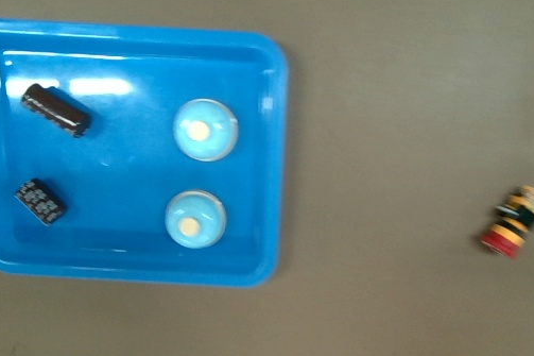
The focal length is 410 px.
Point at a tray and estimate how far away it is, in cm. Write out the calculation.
Position in the image: (115, 176)
Edge pixels: (108, 278), (122, 25)
Size in the image = sqrt((122 - 108)**2 + (278 - 25)**2) = 253 px
Real size ~ 26.5 cm
Distance = focal length * real size / size in the image = 410 * 26.5 / 253 = 42.9 cm
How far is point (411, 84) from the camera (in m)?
0.43
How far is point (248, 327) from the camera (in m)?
0.51
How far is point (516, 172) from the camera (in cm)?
45.4
